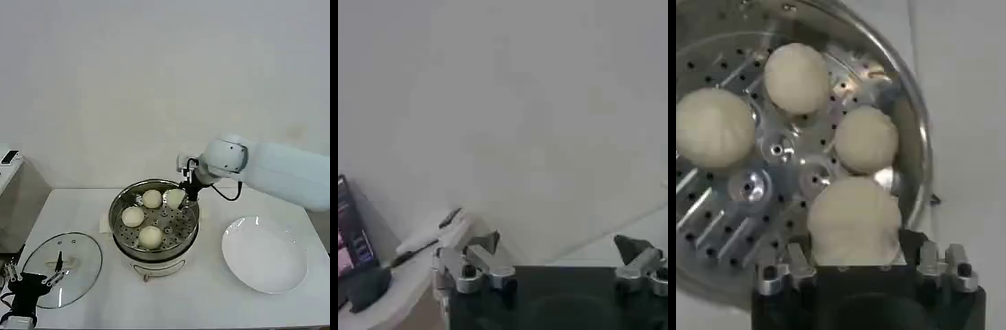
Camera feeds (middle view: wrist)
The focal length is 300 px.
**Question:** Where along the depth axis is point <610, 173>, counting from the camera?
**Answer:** 66.2 centimetres

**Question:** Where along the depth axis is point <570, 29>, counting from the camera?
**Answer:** 60.5 centimetres

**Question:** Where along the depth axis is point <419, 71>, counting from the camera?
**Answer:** 69.7 centimetres

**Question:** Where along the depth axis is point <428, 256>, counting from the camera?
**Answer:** 59.9 centimetres

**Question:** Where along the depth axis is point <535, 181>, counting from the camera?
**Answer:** 70.5 centimetres

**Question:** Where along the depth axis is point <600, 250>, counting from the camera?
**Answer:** 64.8 centimetres

